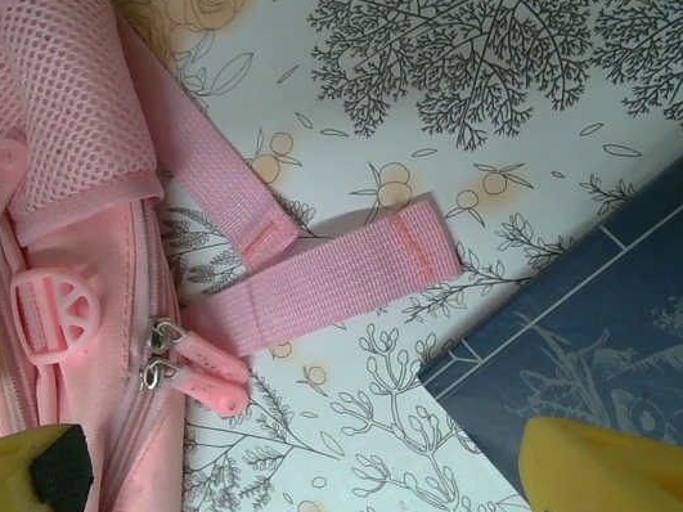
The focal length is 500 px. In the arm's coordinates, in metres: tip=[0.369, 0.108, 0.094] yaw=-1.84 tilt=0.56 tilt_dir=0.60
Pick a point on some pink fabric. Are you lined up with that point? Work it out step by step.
Pink fabric: at (398, 256)
Going straight down, the gripper lands at: (405, 339)
Error right in the picture ≈ -0.003 m
Error up in the picture ≈ 0.028 m
Picture right, in the arm's axes = (cos(yaw), sin(yaw)) = (cos(-1.84), sin(-1.84)) = (-0.266, -0.964)
Picture up, in the arm's axes = (-sin(yaw), cos(yaw)) = (0.964, -0.266)
Move = error right × picture right + error up × picture up = -0.003 × (-0.266, -0.964) + 0.028 × (0.964, -0.266) = (0.028, -0.005) m
Goal = tip + move = (0.369, 0.108) + (0.028, -0.005) = (0.397, 0.103) m
Distance to move = √(0.028² + (-0.005)²) = 0.028 m
Lined up (within 0.02 m)? 0.028 ≥ 0.02, so no
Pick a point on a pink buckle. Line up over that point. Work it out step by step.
Pink buckle: at (54, 305)
Going straight down, the gripper lands at: (405, 339)
Error right in the picture ≈ -0.110 m
Error up in the picture ≈ 0.012 m
Picture right, in the arm's axes = (cos(yaw), sin(yaw)) = (cos(-1.84), sin(-1.84)) = (-0.266, -0.964)
Picture up, in the arm's axes = (-sin(yaw), cos(yaw)) = (0.964, -0.266)
Move = error right × picture right + error up × picture up = -0.110 × (-0.266, -0.964) + 0.012 × (0.964, -0.266) = (0.041, 0.103) m
Goal = tip + move = (0.369, 0.108) + (0.041, 0.103) = (0.410, 0.211) m
Distance to move = √(0.041² + 0.103²) = 0.111 m
Lined up to begin with (within 0.02 m)? 0.111 ≥ 0.02, so no
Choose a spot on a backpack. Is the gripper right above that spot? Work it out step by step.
Backpack: at (34, 117)
Going straight down, the gripper lands at: (405, 339)
Error right in the picture ≈ -0.116 m
Error up in the picture ≈ 0.076 m
Picture right, in the arm's axes = (cos(yaw), sin(yaw)) = (cos(-1.84), sin(-1.84)) = (-0.266, -0.964)
Picture up, in the arm's axes = (-sin(yaw), cos(yaw)) = (0.964, -0.266)
Move = error right × picture right + error up × picture up = -0.116 × (-0.266, -0.964) + 0.076 × (0.964, -0.266) = (0.104, 0.092) m
Goal = tip + move = (0.369, 0.108) + (0.104, 0.092) = (0.473, 0.200) m
Distance to move = √(0.104² + 0.092²) = 0.139 m
Lined up (within 0.02 m)? 0.139 ≥ 0.02, so no
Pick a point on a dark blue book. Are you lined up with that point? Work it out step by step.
Dark blue book: at (597, 344)
Going straight down, the gripper lands at: (405, 339)
Error right in the picture ≈ 0.054 m
Error up in the picture ≈ 0.006 m
Picture right, in the arm's axes = (cos(yaw), sin(yaw)) = (cos(-1.84), sin(-1.84)) = (-0.266, -0.964)
Picture up, in the arm's axes = (-sin(yaw), cos(yaw)) = (0.964, -0.266)
Move = error right × picture right + error up × picture up = 0.054 × (-0.266, -0.964) + 0.006 × (0.964, -0.266) = (-0.009, -0.054) m
Goal = tip + move = (0.369, 0.108) + (-0.009, -0.054) = (0.360, 0.054) m
Distance to move = √((-0.009)² + (-0.054)²) = 0.055 m
Lined up (within 0.02 m)? 0.055 ≥ 0.02, so no
